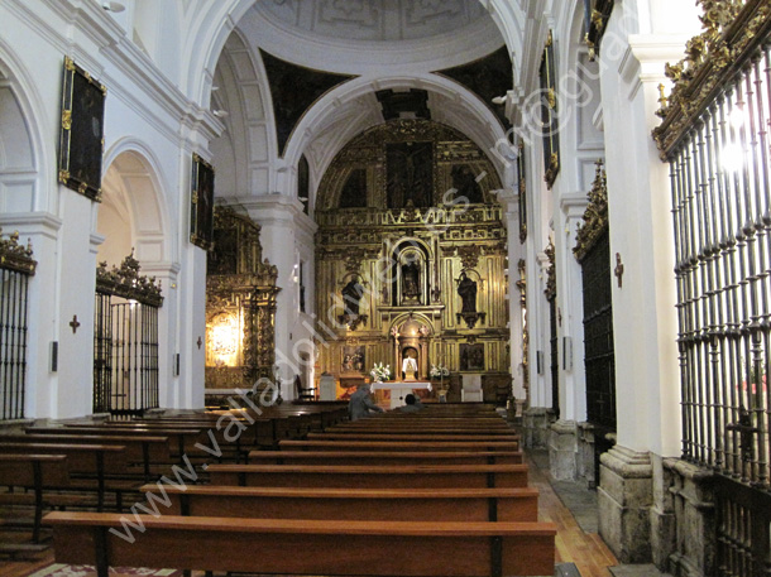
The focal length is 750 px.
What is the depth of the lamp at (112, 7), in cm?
1142.2
